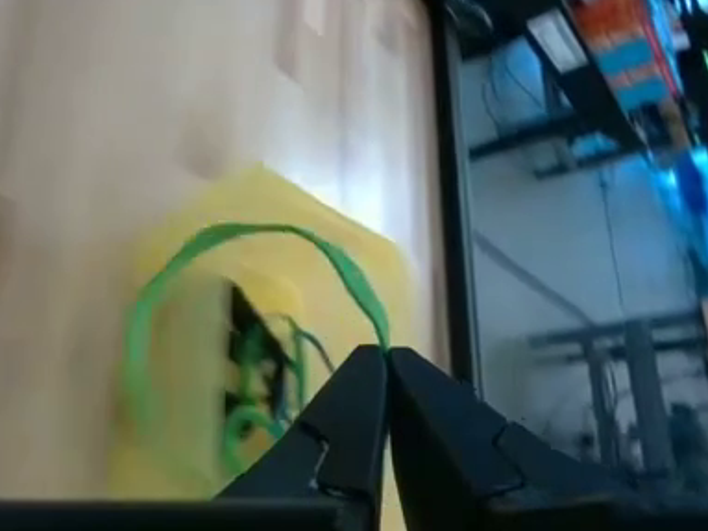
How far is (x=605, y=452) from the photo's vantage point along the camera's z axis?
292.5cm

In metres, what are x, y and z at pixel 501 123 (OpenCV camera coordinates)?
(0.780, -0.753, 3.217)

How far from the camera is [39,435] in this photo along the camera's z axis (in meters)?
0.21

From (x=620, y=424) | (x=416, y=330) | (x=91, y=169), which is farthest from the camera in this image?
(x=620, y=424)

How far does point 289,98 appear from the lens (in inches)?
14.58

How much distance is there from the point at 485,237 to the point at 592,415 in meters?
1.06

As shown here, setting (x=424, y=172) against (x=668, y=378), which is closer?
(x=424, y=172)

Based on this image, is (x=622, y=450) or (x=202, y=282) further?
(x=622, y=450)

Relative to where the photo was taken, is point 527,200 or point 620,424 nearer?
point 620,424

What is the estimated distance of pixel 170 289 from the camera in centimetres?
25.9

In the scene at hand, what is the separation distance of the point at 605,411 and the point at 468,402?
3215 mm

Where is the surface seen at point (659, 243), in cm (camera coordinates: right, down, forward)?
(212.6, -15.5, 423.4)

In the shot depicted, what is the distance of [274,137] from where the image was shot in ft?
1.15

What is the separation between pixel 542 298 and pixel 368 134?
120.67 inches

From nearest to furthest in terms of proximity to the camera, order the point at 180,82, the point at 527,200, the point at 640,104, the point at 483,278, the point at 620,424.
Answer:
1. the point at 180,82
2. the point at 640,104
3. the point at 483,278
4. the point at 620,424
5. the point at 527,200

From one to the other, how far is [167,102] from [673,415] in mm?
3082

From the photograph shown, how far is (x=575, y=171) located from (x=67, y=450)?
4.43 metres

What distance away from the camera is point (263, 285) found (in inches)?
12.23

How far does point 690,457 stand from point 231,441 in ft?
10.11

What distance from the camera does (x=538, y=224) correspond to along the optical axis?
3.52 meters

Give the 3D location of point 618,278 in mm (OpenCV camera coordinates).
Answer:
(1767, 86, 4060)

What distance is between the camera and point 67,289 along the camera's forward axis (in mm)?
226

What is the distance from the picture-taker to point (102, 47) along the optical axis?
0.866 ft
